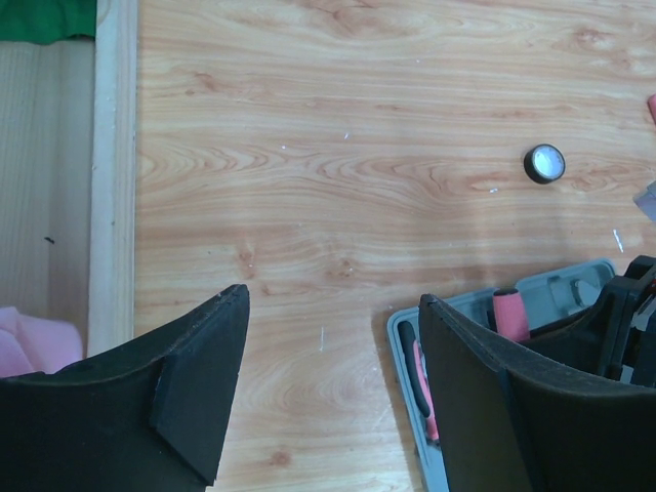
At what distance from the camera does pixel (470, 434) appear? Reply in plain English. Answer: Roughly 9.0 cm.
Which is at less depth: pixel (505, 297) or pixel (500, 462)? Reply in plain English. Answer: It's pixel (500, 462).
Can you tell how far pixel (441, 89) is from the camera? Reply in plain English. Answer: 43.5 cm.
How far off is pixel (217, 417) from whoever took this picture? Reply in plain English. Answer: I'd estimate 11.3 cm.
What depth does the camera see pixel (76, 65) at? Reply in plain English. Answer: The depth is 36.0 cm.
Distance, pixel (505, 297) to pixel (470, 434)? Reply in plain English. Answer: That's roughly 25.5 cm.
